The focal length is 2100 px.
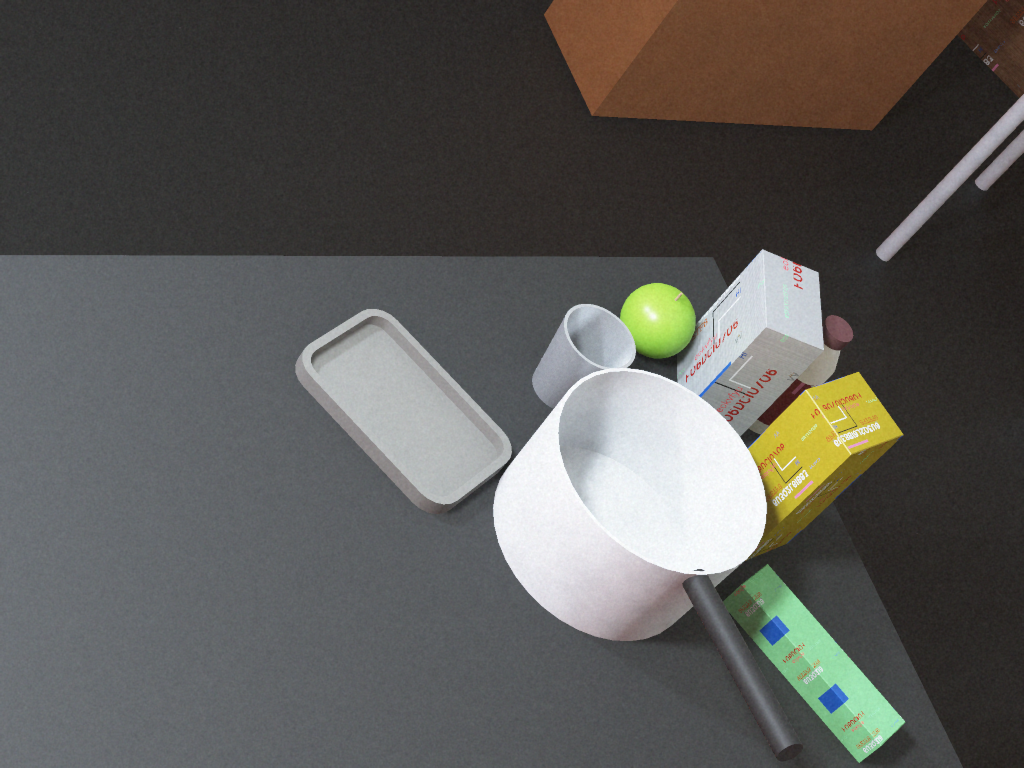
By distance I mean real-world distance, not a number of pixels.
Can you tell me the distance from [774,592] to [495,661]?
283mm

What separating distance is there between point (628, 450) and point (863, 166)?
6.335 feet

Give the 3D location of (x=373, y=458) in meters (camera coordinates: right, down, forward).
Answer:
(-0.114, 0.061, 1.728)

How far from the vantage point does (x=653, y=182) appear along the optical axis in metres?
3.35

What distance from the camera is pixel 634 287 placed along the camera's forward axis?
2013 mm

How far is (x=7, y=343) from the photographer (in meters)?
1.62

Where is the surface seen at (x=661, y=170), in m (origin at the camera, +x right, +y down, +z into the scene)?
(0.241, -0.343, 3.378)

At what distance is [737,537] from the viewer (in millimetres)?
1766

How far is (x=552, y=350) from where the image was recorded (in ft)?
6.01

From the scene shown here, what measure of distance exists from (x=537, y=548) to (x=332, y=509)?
0.554 feet

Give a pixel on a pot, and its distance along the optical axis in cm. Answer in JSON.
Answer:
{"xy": [653, 504], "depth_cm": 184.8}

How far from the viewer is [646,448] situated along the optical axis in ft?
6.03

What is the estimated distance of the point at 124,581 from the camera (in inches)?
60.89

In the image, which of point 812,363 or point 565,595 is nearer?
point 565,595

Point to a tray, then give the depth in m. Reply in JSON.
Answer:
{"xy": [403, 410], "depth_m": 1.774}

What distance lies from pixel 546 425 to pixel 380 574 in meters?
0.18

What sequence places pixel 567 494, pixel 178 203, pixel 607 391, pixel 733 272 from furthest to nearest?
pixel 733 272, pixel 178 203, pixel 607 391, pixel 567 494

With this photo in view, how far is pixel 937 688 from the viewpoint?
2981mm
